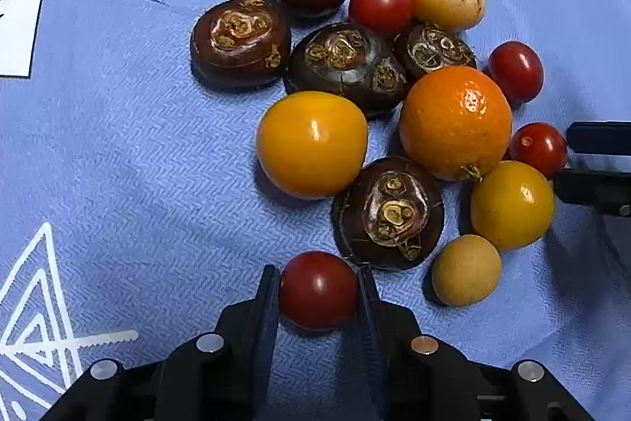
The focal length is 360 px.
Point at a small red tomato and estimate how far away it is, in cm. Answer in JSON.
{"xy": [318, 289], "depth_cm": 10.9}
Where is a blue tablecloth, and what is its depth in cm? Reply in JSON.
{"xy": [85, 152], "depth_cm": 12.3}
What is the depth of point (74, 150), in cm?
12.3
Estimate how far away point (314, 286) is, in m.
0.109
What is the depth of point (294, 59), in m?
0.135
